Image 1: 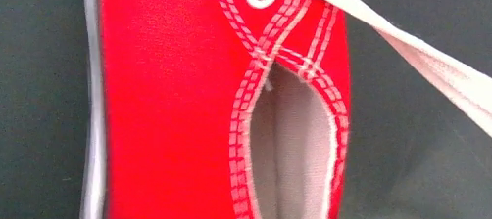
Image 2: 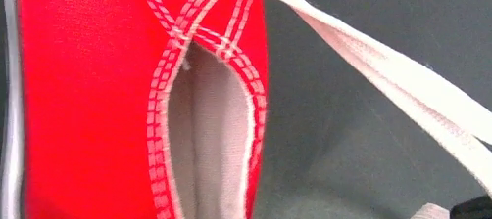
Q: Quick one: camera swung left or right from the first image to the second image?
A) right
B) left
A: A)
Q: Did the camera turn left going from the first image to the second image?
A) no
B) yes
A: A)
